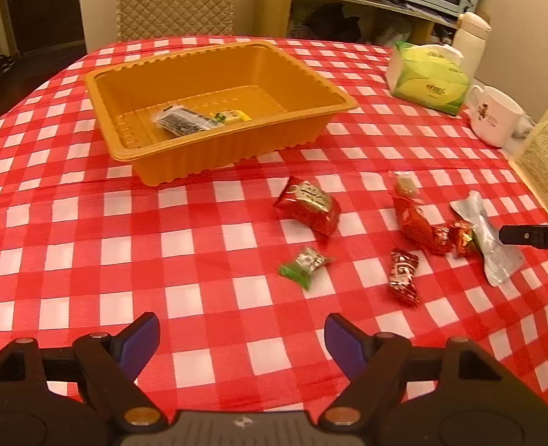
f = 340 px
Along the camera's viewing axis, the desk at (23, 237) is 262 millimeters out.
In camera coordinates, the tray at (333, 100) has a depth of 387 millimeters.
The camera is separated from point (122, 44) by 570 millimeters.
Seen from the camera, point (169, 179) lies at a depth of 326 millimeters.
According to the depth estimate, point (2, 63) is 1915 millimeters from the camera.
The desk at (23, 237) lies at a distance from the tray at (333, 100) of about 370 millimeters.
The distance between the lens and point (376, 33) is 1340 millimeters.
